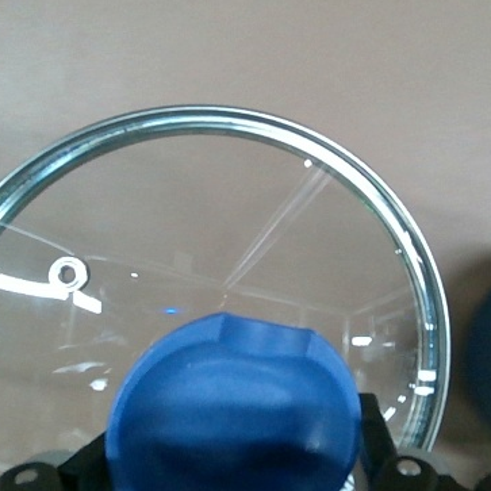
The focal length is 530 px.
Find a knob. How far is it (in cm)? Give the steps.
Location: (234, 434)
Edges: (109, 421), (358, 443)
Size in the image = √((358 - 109)² + (443 - 421)²) = 250 px
Actual size ≈ 6.0 cm
Depth = focal length × actual size / size in the image = 530 × 6.0 / 250 = 12.7 cm
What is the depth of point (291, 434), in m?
0.128
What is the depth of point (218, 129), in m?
0.187
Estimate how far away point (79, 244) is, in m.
0.370
